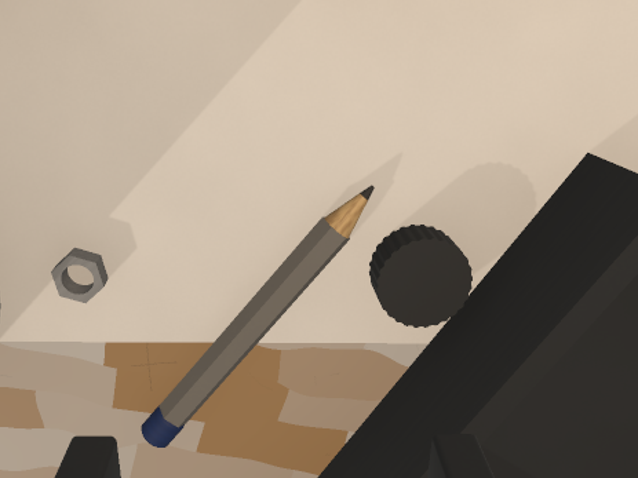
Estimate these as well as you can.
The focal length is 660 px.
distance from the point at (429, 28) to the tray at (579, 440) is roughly 6 in
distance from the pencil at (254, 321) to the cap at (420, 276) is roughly 2 in
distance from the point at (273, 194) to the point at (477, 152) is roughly 2 in
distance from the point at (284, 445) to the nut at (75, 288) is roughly 3 in
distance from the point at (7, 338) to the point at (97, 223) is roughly 2 in
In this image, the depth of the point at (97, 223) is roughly 7 in.
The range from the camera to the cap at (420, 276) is 7 in.
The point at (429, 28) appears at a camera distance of 7 in.
